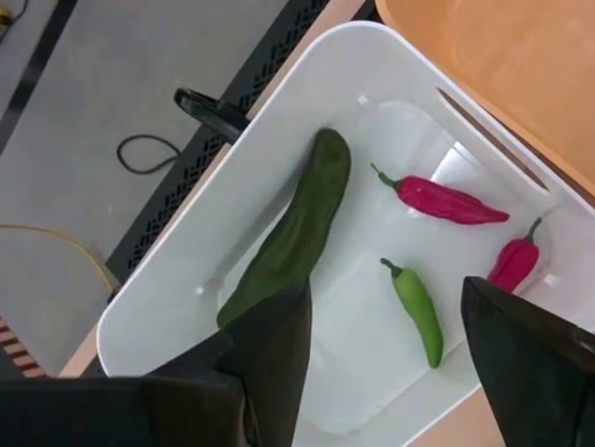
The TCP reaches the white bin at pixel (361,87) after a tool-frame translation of 0.2 inches to the left, 2.1 inches up and 4.0 inches forward.
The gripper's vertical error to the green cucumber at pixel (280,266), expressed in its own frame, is 1.3 inches down.
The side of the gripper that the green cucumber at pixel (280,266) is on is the left.
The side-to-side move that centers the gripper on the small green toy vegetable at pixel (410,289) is 0.8 inches to the right.
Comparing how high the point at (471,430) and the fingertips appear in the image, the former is lower.
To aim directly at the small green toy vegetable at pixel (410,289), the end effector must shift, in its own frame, down.
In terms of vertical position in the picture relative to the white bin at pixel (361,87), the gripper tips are further down.
